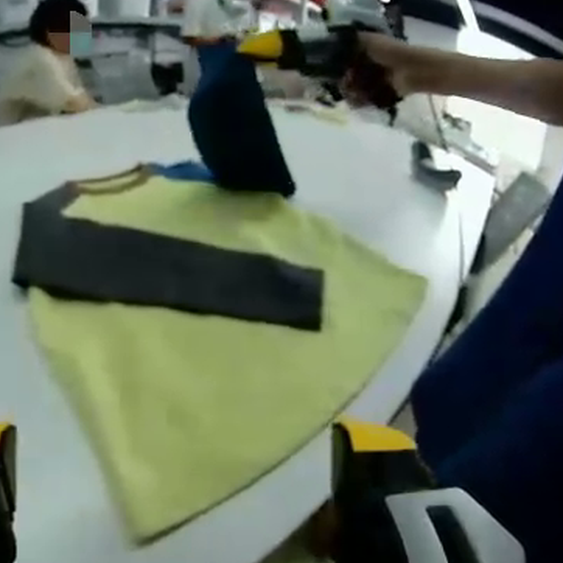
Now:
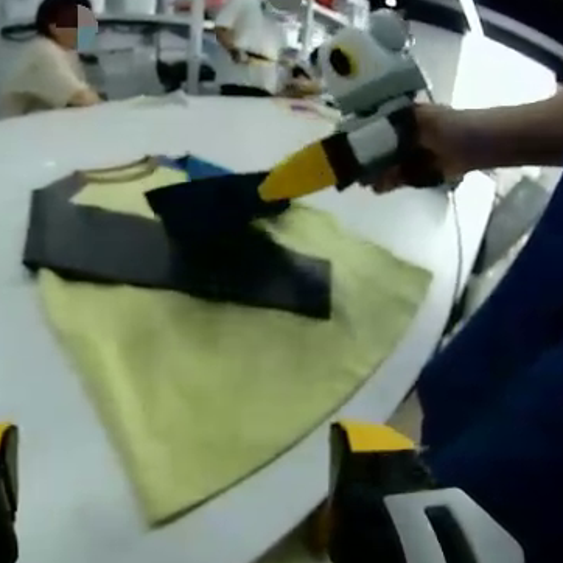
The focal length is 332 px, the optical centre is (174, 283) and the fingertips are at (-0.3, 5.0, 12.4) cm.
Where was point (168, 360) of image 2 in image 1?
[157, 377]
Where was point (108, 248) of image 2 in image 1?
[98, 263]
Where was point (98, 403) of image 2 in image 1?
[85, 422]
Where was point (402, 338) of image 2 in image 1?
[396, 346]
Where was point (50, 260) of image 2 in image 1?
[40, 277]
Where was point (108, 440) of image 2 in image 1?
[94, 459]
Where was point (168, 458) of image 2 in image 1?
[155, 476]
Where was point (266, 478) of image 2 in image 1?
[254, 494]
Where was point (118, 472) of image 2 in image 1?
[105, 490]
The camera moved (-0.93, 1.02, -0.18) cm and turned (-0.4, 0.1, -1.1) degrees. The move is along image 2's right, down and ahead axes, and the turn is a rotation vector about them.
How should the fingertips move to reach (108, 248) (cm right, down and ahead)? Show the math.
Match in image 1: (98, 263)
Lens distortion: small
Corrected for the turn = (98, 263) rotated by (0.4, -0.1, 1.1) degrees = (98, 259)
Parallax in y = 259 - 248 = 11 px
Pixels from centre = 259 - 283 = -24 px
Depth = (focal length × move down - pixels from centre × move ahead) / parallax = (332 × 1.02 - (-24) × (-0.18)) / 11 = (338.64 - 4.32) / 11 = 334.32 / 11 = 30.4 cm
Right of the camera ≈ -6.2 cm
Down from the camera ≈ -3.3 cm
From the fingertips = (right, down, depth) - fingertips = (-6.2, -3.3, 30.4) - (-0.3, 5.0, 12.4) = (-5.9, -8.3, 18.0) cm
Between the fingers? no
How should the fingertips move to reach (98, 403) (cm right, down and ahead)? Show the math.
Match in image 1: (85, 422)
Lens distortion: too large to triangulate
Depth by eye ≈ 19.2 cm
Right of the camera ≈ -4.7 cm
Down from the camera ≈ 7.4 cm
From the fingertips = (right, down, depth) - fingertips = (-4.7, 7.4, 19.2) - (-0.3, 5.0, 12.4) = (-4.4, 2.4, 6.8) cm
Between the fingers? no
